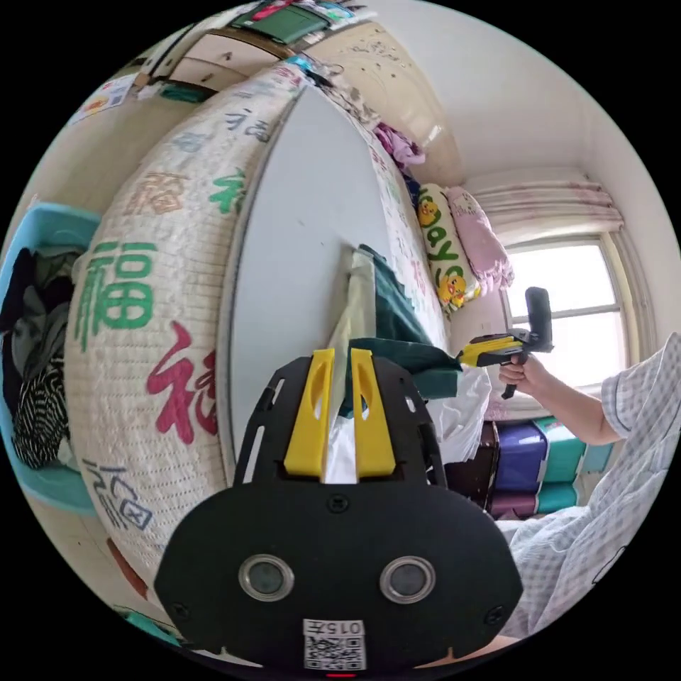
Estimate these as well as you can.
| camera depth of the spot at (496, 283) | 1205 mm |
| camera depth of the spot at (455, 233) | 1147 mm |
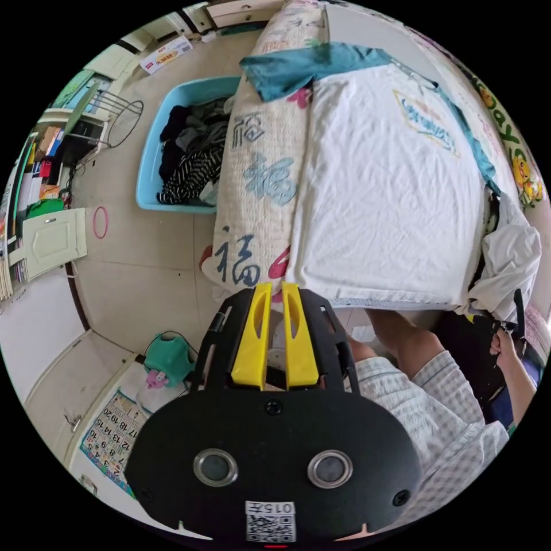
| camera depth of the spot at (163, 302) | 860 mm |
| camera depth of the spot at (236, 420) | 41 mm |
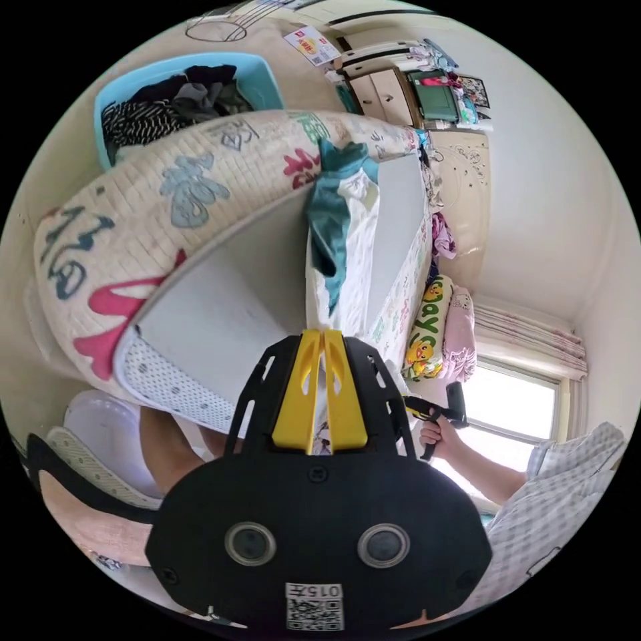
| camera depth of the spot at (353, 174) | 293 mm |
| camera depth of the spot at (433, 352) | 1300 mm |
